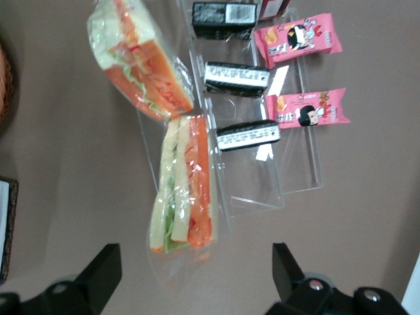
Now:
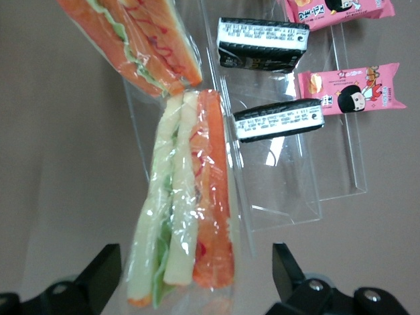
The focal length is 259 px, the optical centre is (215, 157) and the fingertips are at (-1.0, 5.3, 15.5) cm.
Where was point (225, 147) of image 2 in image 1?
[208, 158]
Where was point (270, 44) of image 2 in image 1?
[242, 82]
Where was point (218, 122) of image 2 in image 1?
[203, 141]
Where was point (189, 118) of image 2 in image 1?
[184, 138]
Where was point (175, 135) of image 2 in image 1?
[175, 150]
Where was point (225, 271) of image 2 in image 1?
[207, 233]
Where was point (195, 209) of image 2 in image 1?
[188, 198]
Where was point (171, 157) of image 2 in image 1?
[172, 165]
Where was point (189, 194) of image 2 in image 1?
[185, 189]
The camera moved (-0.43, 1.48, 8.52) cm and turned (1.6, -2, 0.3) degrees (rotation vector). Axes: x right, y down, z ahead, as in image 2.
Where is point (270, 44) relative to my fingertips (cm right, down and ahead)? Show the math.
Same point in image 1: (242, 82)
Lens distortion: small
With the camera's turn undone = (242, 82) rotated by (-1.6, 2, -0.3) degrees = (251, 89)
Shift in y = 89 − 44 = 45 px
Pixels from centre = 89 − 157 = -68 px
Depth = (focal length × move down − pixels from centre × move ahead) ÷ shift = (259 × 1.48 − (-68) × 8.52) ÷ 45 = (383.32 − (-579.36)) ÷ 45 = 962.68 ÷ 45 = 21.4 cm
Right of the camera = (x − centre x) × depth ÷ focal length = (270 − 215) × 21.4 ÷ 259 = 4.5 cm
Down from the camera = (y − centre y) × depth ÷ focal length = (44 − 157) × 21.4 ÷ 259 = -9.3 cm
Offset = (right, down, depth) − fingertips = (4.5, -9.3, 21.4) − (-1.0, 5.3, 15.5) = (5.5, -14.6, 5.9) cm
Would the fingertips close on that exact spot? no
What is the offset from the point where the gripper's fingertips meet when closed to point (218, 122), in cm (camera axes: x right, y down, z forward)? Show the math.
Same point in image 1: (203, 141)
Lens distortion: small
With the camera's turn undone = (203, 141) rotated by (-1.6, 2, -0.3) degrees = (212, 148)
Shift in y = 148 − 122 = 26 px
Pixels from centre = 148 − 157 = -9 px
Depth = (focal length × move down − pixels from centre × move ahead) ÷ shift = (259 × 1.48 − (-9) × 8.52) ÷ 26 = (383.32 − (-76.68)) ÷ 26 = 460 ÷ 26 = 17.7 cm
Right of the camera = (x − centre x) × depth ÷ focal length = (218 − 215) × 17.7 ÷ 259 = 0.2 cm
Down from the camera = (y − centre y) × depth ÷ focal length = (122 − 157) × 17.7 ÷ 259 = -2.4 cm
Offset = (right, down, depth) − fingertips = (0.2, -2.4, 17.7) − (-1.0, 5.3, 15.5) = (1.2, -7.7, 2.2) cm
Would the fingertips close on that exact spot? no
